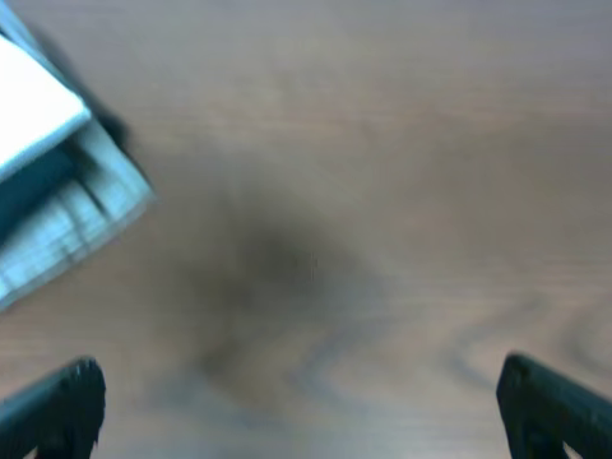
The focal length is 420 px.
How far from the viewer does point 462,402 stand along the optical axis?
296 mm

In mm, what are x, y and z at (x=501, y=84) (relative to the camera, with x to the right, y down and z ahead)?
(206, -153, 441)

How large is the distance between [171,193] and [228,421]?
0.636ft

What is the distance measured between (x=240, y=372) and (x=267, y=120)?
0.24 meters

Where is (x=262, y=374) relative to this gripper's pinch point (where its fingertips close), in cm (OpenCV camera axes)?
(-2.8, 7.0, 20.2)

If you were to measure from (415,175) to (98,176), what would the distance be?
27.4cm

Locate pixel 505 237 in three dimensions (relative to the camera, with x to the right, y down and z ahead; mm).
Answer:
(170, 7, 358)

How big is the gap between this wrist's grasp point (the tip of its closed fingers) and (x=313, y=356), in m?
0.22

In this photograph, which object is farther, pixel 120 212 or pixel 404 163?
pixel 404 163

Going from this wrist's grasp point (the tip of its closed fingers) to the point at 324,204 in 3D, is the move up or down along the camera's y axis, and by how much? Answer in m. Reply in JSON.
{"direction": "up", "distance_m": 0.056}

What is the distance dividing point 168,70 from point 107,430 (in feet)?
1.11

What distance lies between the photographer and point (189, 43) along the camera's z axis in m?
0.45

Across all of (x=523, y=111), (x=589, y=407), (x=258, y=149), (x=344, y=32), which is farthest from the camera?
(x=344, y=32)

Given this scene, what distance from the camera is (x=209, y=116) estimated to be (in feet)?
1.32

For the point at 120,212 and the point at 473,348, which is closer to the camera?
the point at 473,348

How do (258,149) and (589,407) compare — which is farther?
(258,149)

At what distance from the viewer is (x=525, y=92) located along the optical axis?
1.434 feet

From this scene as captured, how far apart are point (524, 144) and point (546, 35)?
17.2 centimetres

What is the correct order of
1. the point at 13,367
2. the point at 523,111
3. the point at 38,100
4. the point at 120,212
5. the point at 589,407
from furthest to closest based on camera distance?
the point at 523,111 > the point at 120,212 > the point at 13,367 > the point at 38,100 > the point at 589,407

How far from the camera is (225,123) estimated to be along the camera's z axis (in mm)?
399

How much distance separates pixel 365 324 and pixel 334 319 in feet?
0.08

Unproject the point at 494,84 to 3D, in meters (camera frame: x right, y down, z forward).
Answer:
(0.198, -0.153, 0.441)

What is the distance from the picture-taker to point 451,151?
15.65 inches

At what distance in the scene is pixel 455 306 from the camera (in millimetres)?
328

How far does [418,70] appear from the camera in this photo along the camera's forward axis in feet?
1.46

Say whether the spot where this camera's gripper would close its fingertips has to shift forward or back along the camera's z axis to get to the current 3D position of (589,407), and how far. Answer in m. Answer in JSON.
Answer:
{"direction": "back", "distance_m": 0.026}

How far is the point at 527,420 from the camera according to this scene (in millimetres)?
85
